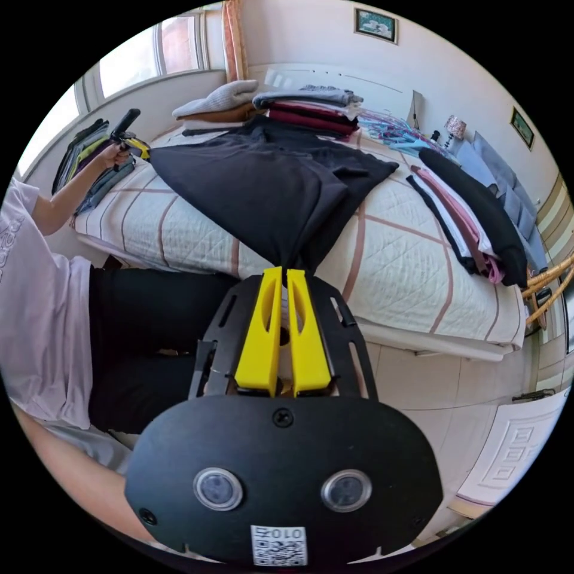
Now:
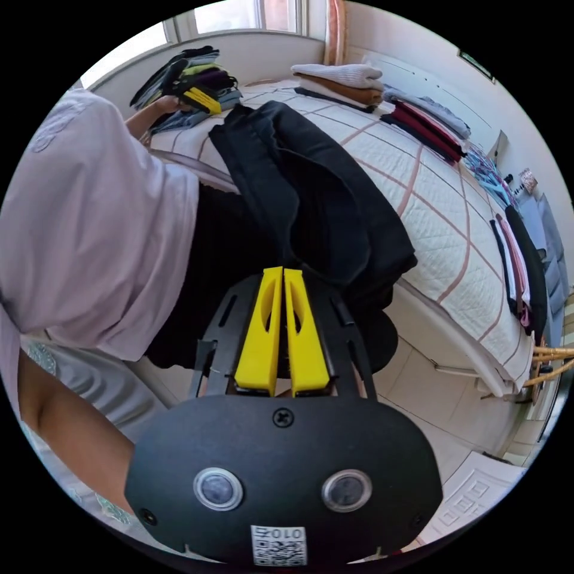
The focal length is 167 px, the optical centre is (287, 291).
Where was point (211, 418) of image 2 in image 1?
on the gripper
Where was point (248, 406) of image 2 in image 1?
on the gripper
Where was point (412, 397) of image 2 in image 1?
[403, 393]
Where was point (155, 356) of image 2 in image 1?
[100, 421]
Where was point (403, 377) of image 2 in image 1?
[384, 378]
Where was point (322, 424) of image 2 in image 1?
on the gripper
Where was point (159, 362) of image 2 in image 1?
[104, 425]
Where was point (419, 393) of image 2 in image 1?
[410, 386]
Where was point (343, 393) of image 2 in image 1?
on the gripper
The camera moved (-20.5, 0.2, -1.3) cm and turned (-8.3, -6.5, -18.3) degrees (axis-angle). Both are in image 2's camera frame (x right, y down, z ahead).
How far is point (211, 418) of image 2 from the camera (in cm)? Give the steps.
Same point in image 1: it moves with the camera, so can't triangulate
Depth by eye ≈ 4.3 cm
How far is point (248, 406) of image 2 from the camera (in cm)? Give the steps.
Same point in image 1: it moves with the camera, so can't triangulate
Depth by eye ≈ 4.7 cm
